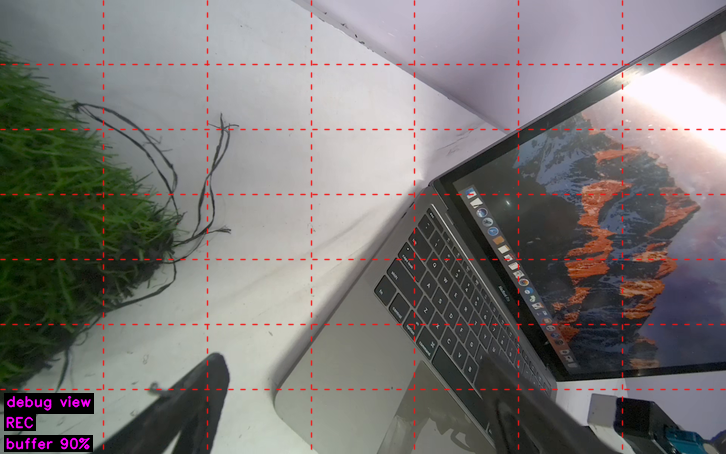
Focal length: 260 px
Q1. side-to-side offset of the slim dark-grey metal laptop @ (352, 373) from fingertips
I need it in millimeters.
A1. 3 millimeters to the left

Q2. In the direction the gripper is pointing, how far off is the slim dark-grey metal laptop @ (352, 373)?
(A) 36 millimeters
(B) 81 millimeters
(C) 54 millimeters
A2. (C) 54 millimeters

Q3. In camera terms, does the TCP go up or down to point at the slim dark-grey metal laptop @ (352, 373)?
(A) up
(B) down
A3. (B) down

